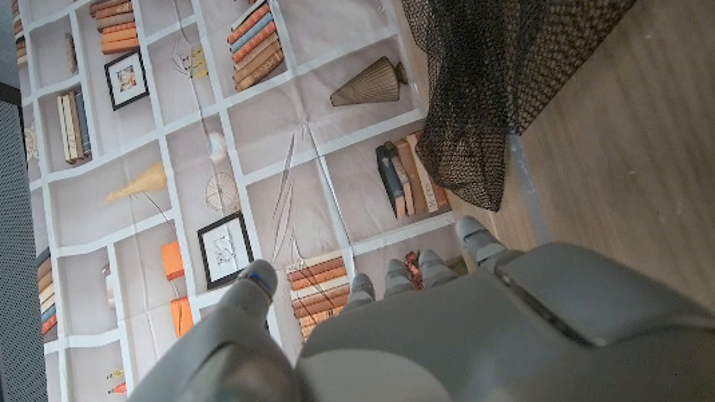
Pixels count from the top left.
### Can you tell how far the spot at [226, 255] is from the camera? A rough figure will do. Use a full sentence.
The camera is separated from the spot at [226, 255] by 52 cm.

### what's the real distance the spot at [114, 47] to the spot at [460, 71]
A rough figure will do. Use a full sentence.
distance from the spot at [114, 47] to the spot at [460, 71] is roughly 76 cm

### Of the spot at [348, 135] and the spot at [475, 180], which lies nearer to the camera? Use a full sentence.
In the depth comparison of the spot at [348, 135] and the spot at [475, 180], the closer one is the spot at [475, 180].

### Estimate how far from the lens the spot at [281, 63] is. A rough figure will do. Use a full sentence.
The spot at [281, 63] is at a depth of 57 cm.

